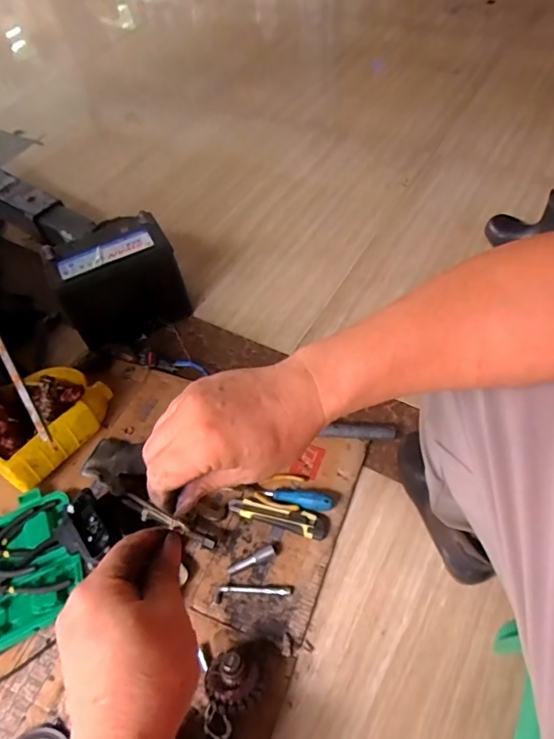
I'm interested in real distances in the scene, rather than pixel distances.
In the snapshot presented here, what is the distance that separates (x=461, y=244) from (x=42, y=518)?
1066 millimetres

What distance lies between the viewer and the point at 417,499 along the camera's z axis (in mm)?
779

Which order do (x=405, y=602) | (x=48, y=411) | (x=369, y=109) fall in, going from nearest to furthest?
(x=405, y=602), (x=48, y=411), (x=369, y=109)

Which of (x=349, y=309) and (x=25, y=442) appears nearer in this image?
(x=25, y=442)

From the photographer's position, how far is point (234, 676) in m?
0.640

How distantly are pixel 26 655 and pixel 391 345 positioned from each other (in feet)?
2.441

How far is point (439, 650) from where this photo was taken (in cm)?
68.8

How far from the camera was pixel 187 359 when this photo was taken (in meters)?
1.031

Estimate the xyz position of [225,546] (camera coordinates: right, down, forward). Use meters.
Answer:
(-0.081, 0.280, 0.788)

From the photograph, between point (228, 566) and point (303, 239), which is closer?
point (228, 566)

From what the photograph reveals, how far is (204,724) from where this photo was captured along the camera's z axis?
646 millimetres

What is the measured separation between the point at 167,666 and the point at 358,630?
54.3 centimetres

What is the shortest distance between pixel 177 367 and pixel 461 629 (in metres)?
0.669

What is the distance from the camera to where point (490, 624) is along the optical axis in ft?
2.289

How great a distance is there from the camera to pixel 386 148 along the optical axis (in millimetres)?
1459

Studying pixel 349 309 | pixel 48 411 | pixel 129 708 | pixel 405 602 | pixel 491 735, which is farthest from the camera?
pixel 349 309

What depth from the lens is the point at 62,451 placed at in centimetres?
87.0

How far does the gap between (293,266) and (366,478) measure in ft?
1.754

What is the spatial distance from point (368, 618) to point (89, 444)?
22.44 inches

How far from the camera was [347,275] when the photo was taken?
44.52 inches

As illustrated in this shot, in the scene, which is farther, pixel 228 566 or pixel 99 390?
pixel 99 390

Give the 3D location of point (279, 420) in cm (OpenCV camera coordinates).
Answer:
(0.2, 3.1, 30.6)

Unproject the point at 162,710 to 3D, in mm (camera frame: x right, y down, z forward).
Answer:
(-55, 163, 237)
